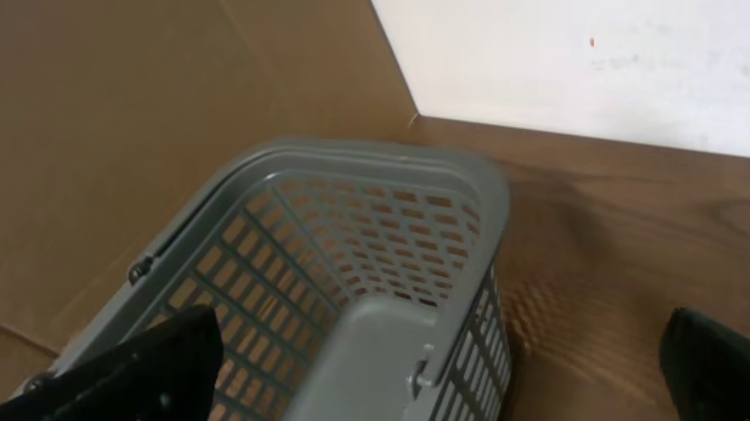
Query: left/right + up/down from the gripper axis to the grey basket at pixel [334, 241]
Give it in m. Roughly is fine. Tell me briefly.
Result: Shift 0.12 metres to the left and 0.23 metres down.
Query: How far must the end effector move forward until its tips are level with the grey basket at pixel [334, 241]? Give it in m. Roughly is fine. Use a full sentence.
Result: Depth-wise, along the approach, the grey basket at pixel [334, 241] lies in front of the fingers by 0.36 metres.
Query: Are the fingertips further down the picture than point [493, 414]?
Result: No.
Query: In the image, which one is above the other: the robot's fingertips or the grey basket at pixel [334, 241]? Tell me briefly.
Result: The grey basket at pixel [334, 241] appears above the robot's fingertips in the image.
